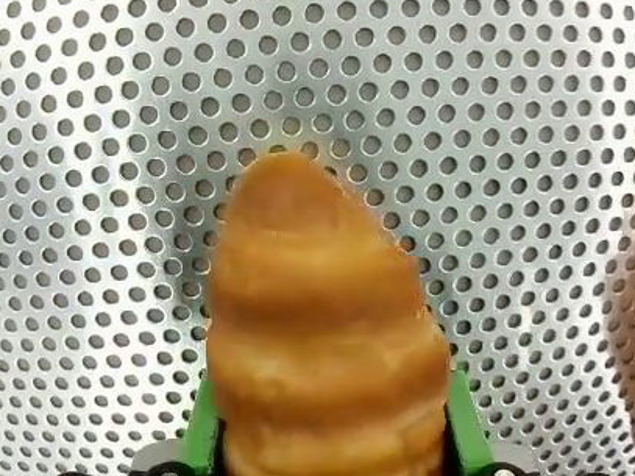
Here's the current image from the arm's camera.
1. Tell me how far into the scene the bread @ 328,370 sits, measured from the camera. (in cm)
10
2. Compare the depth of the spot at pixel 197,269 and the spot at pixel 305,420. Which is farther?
spot at pixel 197,269
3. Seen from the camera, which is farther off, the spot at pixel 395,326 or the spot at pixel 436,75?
spot at pixel 436,75
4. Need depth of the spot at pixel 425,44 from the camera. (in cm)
14
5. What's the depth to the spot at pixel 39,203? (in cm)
15
